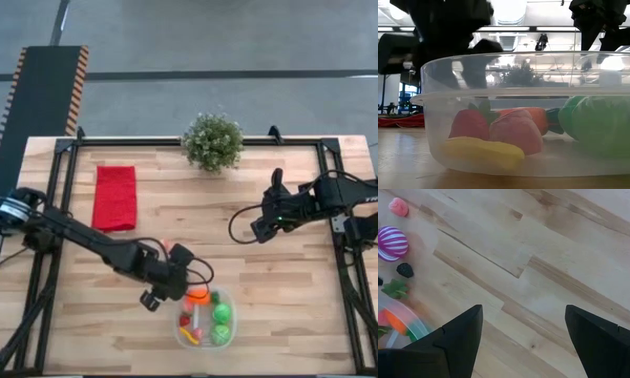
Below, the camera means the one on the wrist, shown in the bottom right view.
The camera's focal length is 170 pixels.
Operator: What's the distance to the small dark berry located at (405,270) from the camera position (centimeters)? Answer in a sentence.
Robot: From where the picture was taken, the small dark berry located at (405,270) is about 30.6 cm away.
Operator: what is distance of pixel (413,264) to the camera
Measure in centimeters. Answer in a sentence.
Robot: The z-distance from the camera to pixel (413,264) is 32.3 cm.
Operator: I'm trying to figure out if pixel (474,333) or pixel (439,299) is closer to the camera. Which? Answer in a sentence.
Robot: Of pixel (439,299) and pixel (474,333), the one nearer the lens is pixel (474,333).
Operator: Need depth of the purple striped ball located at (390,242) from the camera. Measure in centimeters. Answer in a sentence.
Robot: Relative to the camera, the purple striped ball located at (390,242) sits at a depth of 28.1 cm.
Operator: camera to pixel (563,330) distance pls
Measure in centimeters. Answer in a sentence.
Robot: The distance from the camera to pixel (563,330) is 25.1 cm.
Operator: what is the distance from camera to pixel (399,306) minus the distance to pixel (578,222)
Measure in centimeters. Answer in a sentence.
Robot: Relative to pixel (578,222), pixel (399,306) is further back by 5.2 cm.
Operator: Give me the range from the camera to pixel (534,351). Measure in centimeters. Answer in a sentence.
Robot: Measured from the camera, pixel (534,351) is 26.6 cm away.
